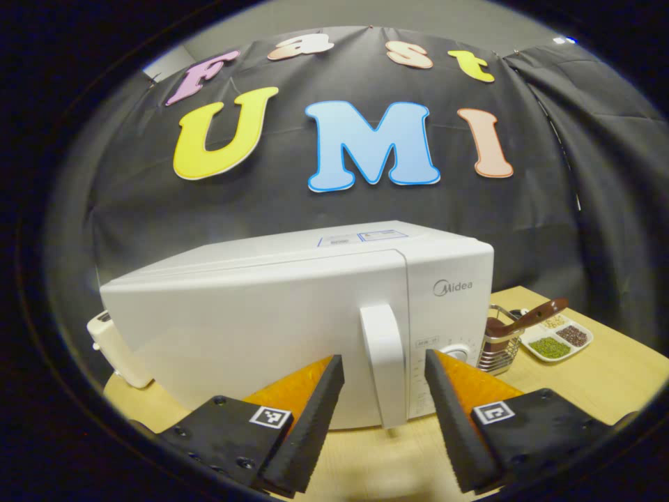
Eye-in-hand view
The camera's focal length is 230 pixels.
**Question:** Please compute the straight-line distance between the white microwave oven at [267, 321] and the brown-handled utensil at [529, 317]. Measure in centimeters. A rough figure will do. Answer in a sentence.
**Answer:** Measured point to point, the white microwave oven at [267, 321] and the brown-handled utensil at [529, 317] are 28 centimeters apart.

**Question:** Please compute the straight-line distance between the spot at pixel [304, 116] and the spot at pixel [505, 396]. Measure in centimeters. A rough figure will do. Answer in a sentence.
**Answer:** Measured point to point, the spot at pixel [304, 116] and the spot at pixel [505, 396] are 72 centimeters apart.

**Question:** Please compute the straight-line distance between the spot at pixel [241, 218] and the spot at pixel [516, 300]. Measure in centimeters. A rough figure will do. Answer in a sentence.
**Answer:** Measured point to point, the spot at pixel [241, 218] and the spot at pixel [516, 300] are 81 centimeters apart.

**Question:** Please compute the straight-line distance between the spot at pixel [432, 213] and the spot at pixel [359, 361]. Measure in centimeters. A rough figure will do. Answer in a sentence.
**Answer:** Measured point to point, the spot at pixel [432, 213] and the spot at pixel [359, 361] are 52 centimeters apart.

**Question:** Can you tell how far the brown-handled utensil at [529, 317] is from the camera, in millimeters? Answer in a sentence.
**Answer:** The camera is separated from the brown-handled utensil at [529, 317] by 174 millimeters.

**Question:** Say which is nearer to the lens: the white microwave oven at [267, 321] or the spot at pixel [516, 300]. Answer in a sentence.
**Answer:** Of the white microwave oven at [267, 321] and the spot at pixel [516, 300], the one in front from the camera's view is the white microwave oven at [267, 321].

